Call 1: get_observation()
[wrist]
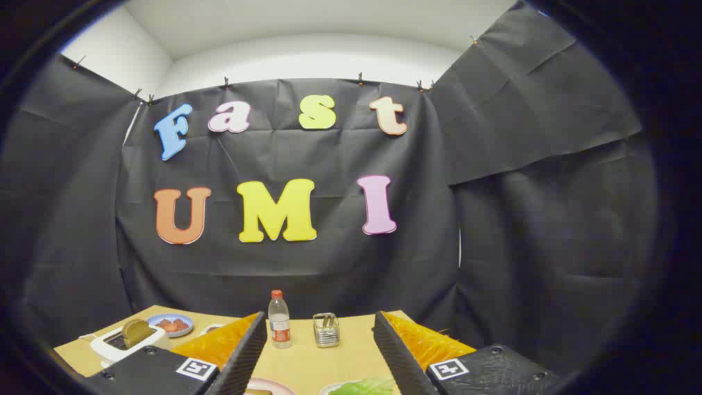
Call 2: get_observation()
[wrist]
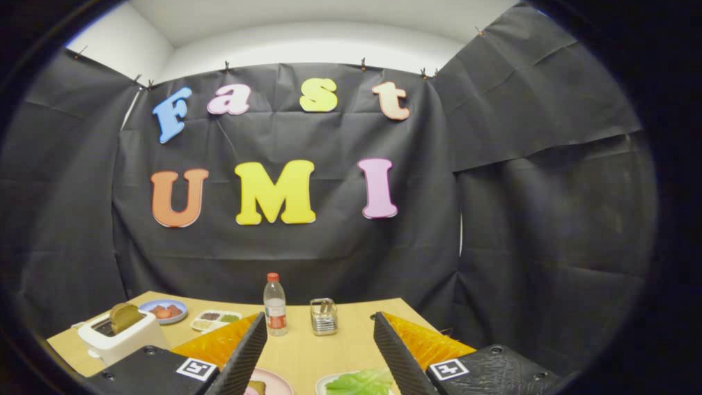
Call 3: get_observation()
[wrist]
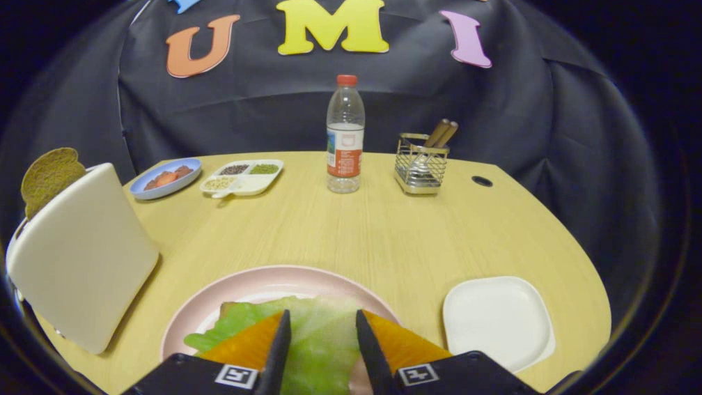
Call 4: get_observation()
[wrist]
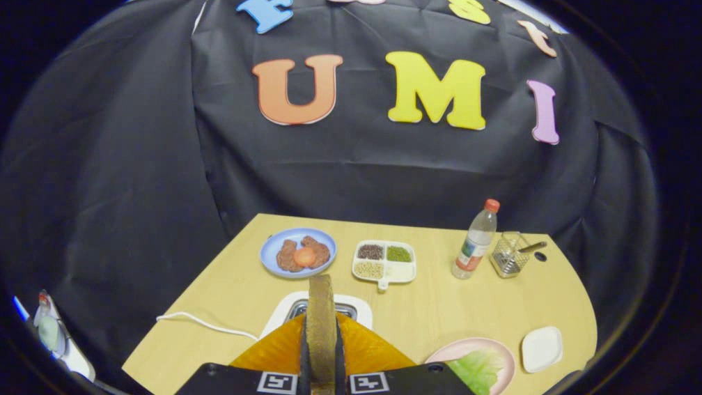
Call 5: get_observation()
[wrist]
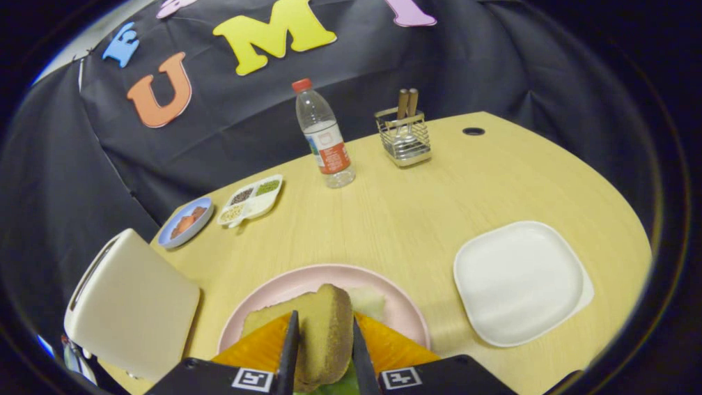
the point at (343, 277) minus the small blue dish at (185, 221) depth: -250 millimeters
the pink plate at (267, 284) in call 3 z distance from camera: 196 millimeters
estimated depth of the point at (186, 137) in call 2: 860 millimeters
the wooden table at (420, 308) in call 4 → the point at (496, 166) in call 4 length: 669 millimeters
